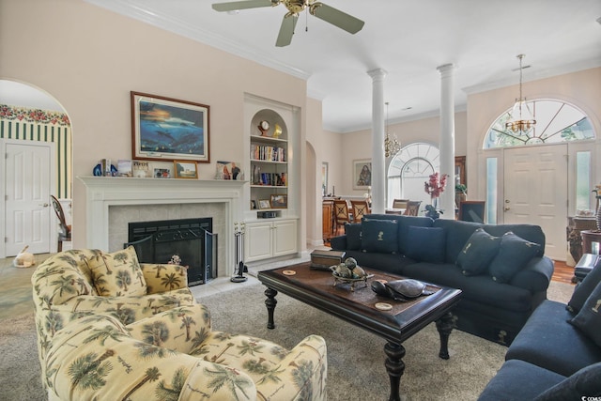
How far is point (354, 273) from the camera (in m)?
2.173
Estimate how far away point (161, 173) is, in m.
3.551
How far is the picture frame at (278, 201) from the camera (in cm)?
505.9
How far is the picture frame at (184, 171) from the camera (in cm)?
371.3
